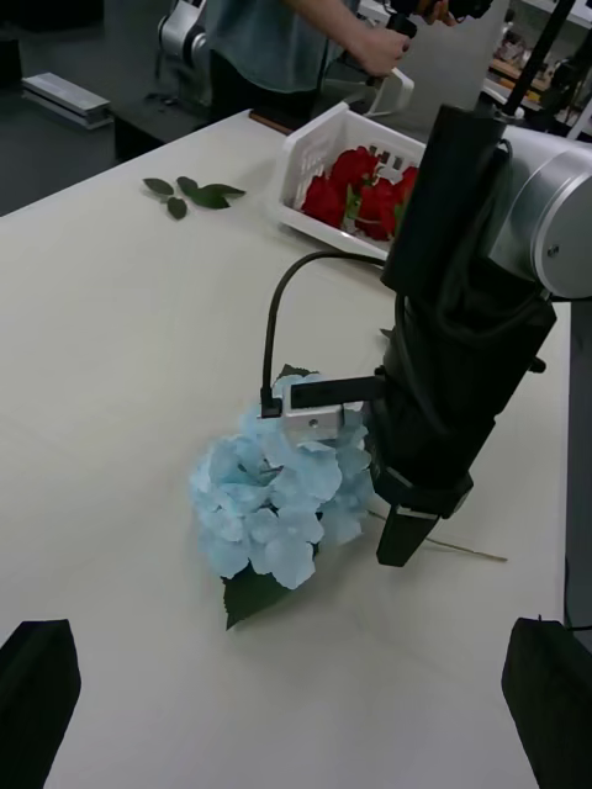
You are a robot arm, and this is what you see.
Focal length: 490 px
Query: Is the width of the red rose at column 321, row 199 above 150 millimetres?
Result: No
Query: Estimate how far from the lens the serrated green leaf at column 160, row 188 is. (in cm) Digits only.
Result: 69.4
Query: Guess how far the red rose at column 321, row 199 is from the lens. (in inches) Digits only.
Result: 26.8
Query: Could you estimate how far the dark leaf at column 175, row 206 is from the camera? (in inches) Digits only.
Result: 26.8
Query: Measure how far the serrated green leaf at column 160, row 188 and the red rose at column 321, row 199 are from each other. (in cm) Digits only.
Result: 23.2
